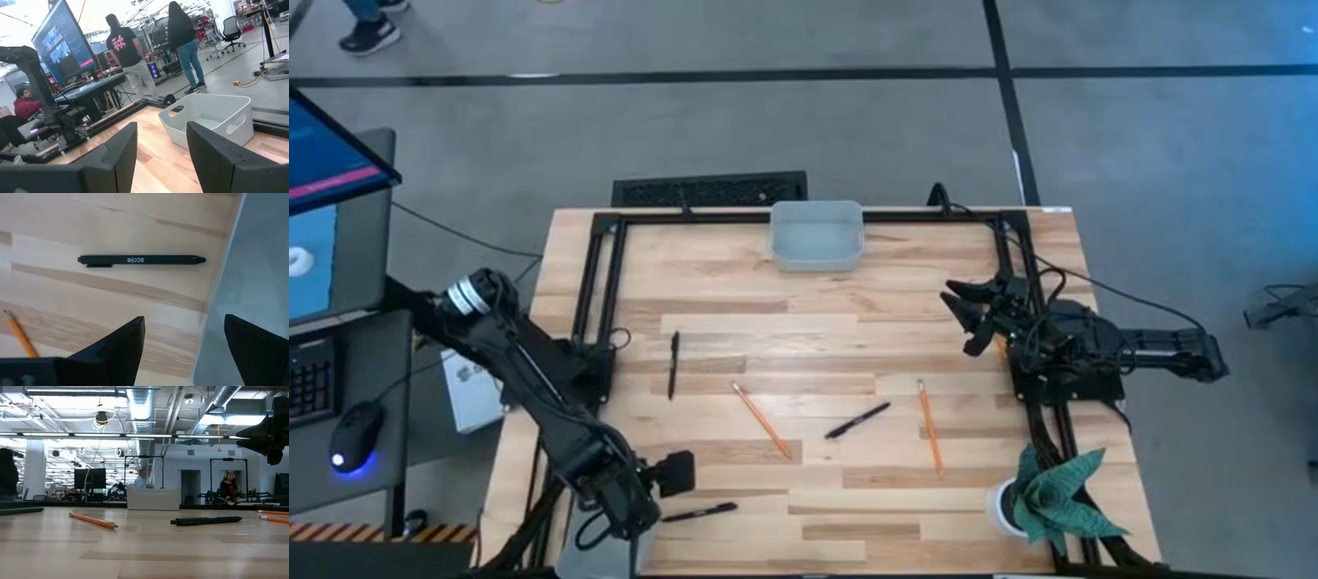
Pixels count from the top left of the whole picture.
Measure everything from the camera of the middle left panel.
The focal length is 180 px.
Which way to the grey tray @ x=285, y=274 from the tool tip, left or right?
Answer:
Right
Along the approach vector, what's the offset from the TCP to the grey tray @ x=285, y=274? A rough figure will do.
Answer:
8 centimetres
